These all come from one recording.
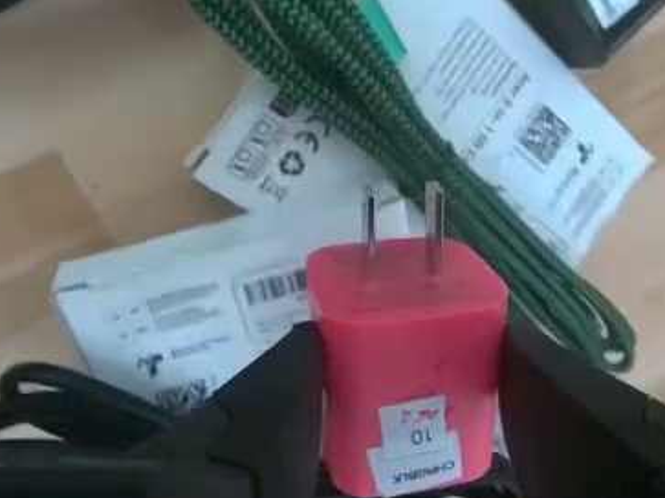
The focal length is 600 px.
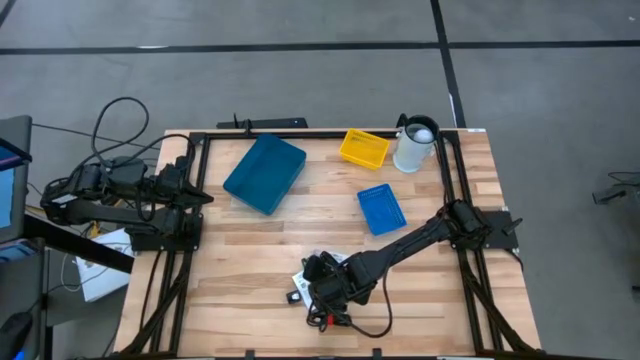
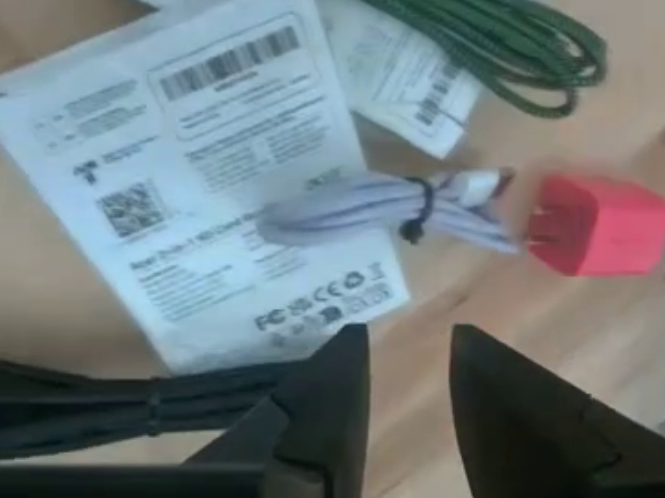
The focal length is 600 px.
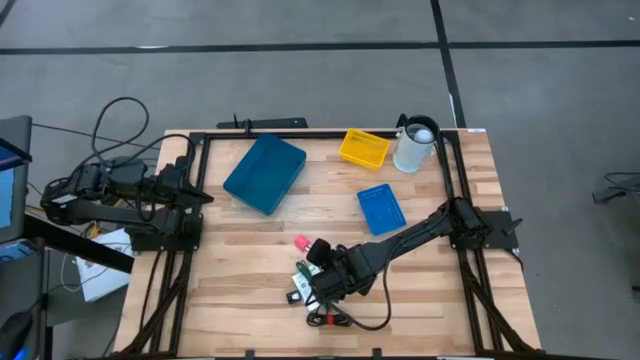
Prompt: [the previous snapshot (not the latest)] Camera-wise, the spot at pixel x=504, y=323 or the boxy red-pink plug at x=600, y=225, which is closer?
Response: The boxy red-pink plug at x=600, y=225.

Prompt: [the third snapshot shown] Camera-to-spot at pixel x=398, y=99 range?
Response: Around 18.2 centimeters.

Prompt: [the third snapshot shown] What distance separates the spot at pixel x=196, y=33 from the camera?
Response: Around 14.2 centimeters.

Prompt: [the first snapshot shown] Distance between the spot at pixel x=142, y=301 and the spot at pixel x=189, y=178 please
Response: Around 3.8 centimeters.

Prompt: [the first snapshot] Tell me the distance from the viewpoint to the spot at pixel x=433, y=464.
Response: Around 10.5 centimeters.

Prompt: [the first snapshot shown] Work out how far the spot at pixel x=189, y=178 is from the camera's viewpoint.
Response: Around 16.0 centimeters.

